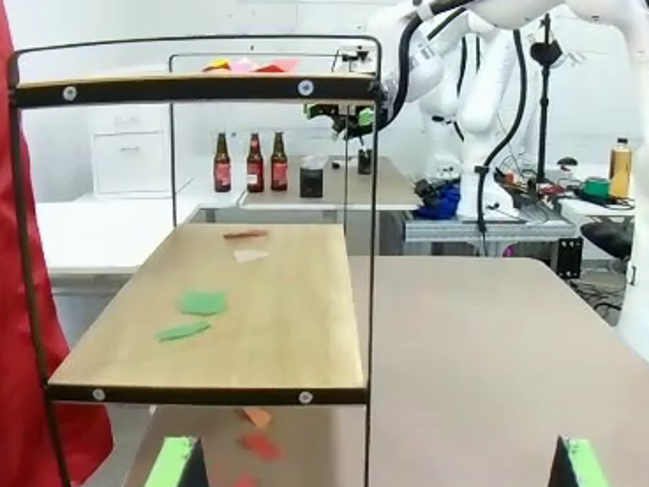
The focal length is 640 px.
Please tell me the depth of the point at (346,13) as seen from the camera. No need to be exact. Write numbers in words.
three hundred forty-two centimetres
Taking depth into account, what's the distance between the shelf at (219,336) and the point at (496,480)? No need to be exact. Write numbers in words.
twenty-eight centimetres
what is distance of the shelf at (219,336) to the camera
No need to be exact. Write numbers in words.
forty-five centimetres
How far away does the point at (288,486) sit from the point where this was shot? No need to be exact. Write numbers in words.
fifty-three centimetres
Please report the distance between the lens and the point at (328,297). No need to be exact. Write numbers in words.
fifty-two centimetres
What's the spatial distance between the point at (346,13) and the point at (328,297)? No need to be exact. Write numbers in words.
three hundred nineteen centimetres
whats closer to the camera the point at (297,419) or the point at (566,90)
the point at (297,419)
